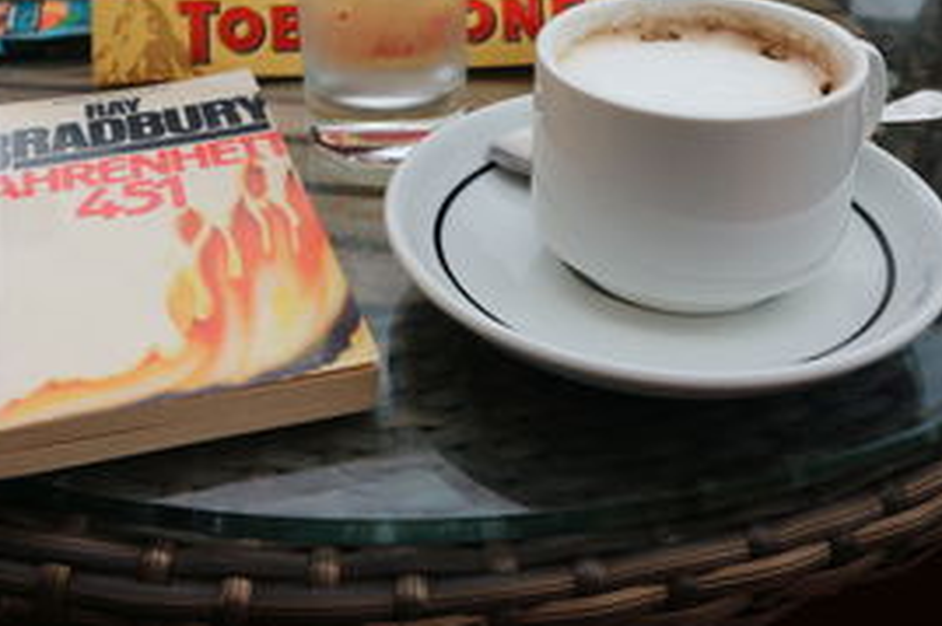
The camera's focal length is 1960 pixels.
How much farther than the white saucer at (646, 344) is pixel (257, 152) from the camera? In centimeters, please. 7.6 cm.
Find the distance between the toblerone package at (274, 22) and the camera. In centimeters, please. 69.8 cm.
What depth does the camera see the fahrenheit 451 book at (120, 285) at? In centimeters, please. 51.4 cm.
